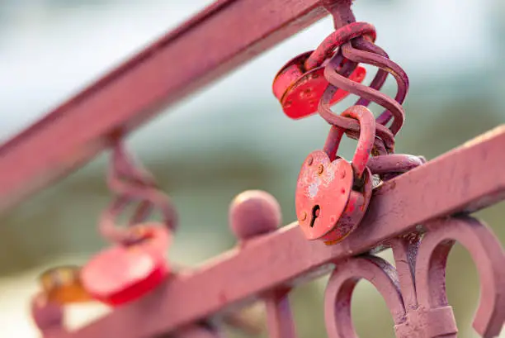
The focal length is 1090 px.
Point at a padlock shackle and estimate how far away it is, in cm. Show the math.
Location: (362, 138)
Edge pixels: (355, 175), (361, 106)
Size in the image = √((361 - 355)² + (175 - 106)²) = 69 px
Physical size ≈ 4.0 cm
Distance = focal length · physical size / size in the image = 1090 · 4.0 / 69 = 63.2 cm
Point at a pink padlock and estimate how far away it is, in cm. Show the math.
Location: (337, 183)
Edge pixels: (317, 238), (363, 106)
Size in the image = √((363 - 317)² + (238 - 106)²) = 140 px
Physical size ≈ 8.1 cm
Distance = focal length · physical size / size in the image = 1090 · 8.1 / 140 = 63.1 cm
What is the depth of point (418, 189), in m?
0.626
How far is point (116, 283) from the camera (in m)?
0.882
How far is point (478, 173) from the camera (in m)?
0.601
